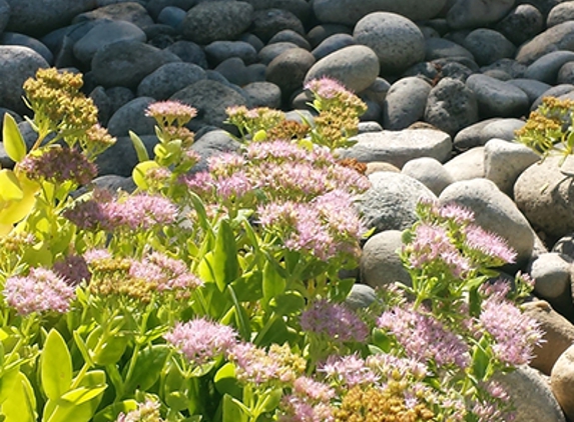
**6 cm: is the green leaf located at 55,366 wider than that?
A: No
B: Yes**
A

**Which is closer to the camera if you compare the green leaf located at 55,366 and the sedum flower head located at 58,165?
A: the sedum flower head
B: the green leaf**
B

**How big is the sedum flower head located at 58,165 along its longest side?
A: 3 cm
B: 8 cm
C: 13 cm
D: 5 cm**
B

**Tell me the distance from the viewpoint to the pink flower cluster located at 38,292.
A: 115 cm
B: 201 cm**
A

